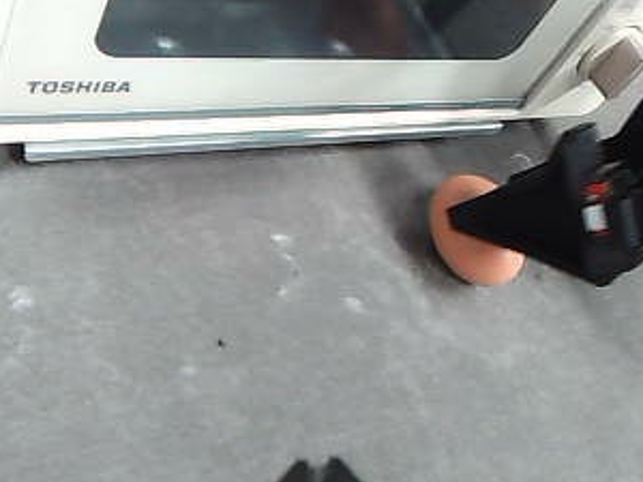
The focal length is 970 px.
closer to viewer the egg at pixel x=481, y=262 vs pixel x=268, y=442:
pixel x=268, y=442
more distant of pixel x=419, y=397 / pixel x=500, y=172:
pixel x=500, y=172
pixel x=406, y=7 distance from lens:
16.9 inches
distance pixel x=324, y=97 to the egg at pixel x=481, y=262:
4.3 inches
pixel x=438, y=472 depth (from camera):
16.1 inches
